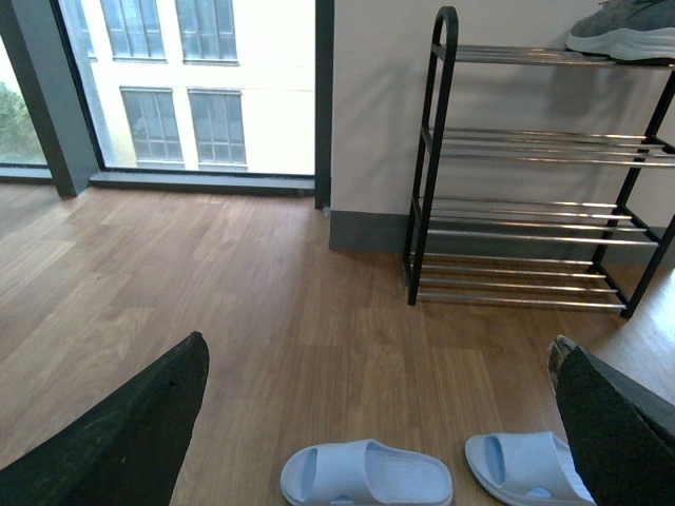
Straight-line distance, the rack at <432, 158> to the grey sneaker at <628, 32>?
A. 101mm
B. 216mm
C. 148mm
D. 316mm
D.

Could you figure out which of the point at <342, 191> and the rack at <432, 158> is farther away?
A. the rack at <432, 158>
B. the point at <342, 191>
B.

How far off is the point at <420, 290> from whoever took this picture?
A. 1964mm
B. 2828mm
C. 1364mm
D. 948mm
D.

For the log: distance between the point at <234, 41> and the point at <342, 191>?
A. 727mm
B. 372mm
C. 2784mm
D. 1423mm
A.

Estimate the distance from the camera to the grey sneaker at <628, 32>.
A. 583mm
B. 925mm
A.

